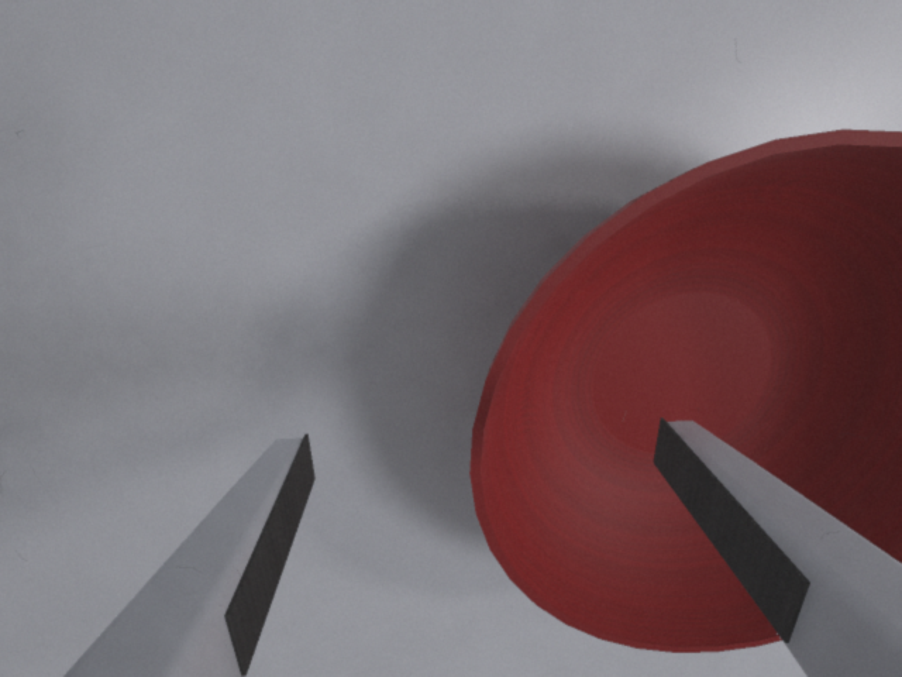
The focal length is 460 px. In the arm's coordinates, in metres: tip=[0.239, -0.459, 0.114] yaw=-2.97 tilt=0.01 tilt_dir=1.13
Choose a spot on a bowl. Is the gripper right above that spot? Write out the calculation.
Bowl: at (715, 343)
Where the gripper would land: (464, 330)
Error right in the picture ~ 0.090 m
Error up in the picture ~ -0.006 m
Picture right, in the arm's axes = (cos(yaw), sin(yaw)) = (cos(-2.97), sin(-2.97)) = (-0.985, -0.171)
Picture up, in the arm's axes = (-sin(yaw), cos(yaw)) = (0.171, -0.985)
Move = error right * picture right + error up * picture up = 0.090 * (-0.985, -0.171) + (-0.006) * (0.171, -0.985) = (-0.090, -0.009) m
Target = tip + move = (0.239, -0.459) + (-0.090, -0.009) = (0.149, -0.468) m
Distance to move = sqrt((-0.090)**2 + (-0.009)**2) = 0.090 m
Lined up (within 0.02 m)? 0.090 >= 0.02, so no
